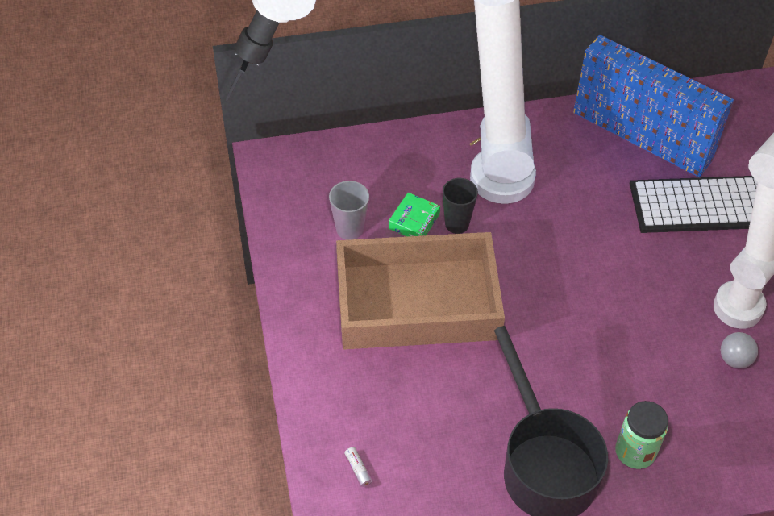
- Verify: the keyboard seen at (x=693, y=203) has smaller depth from the camera than the pot seen at (x=551, y=452). (Y/N)
- N
- What's the as-the-crow-flies distance from the pot seen at (x=551, y=452) to the cup seen at (x=459, y=204)?
- 0.51m
- i need the depth for the ball seen at (x=739, y=350)
- 2.18m
- What depth does the camera see the cup seen at (x=459, y=204) at?
- 2.32m
- What is the depth value of pixel (x=108, y=160)?
- 3.43m
- What's the range from the camera to pixel (x=717, y=186)?
- 2.47m
- what depth is pixel (x=271, y=52) at
- 2.52m
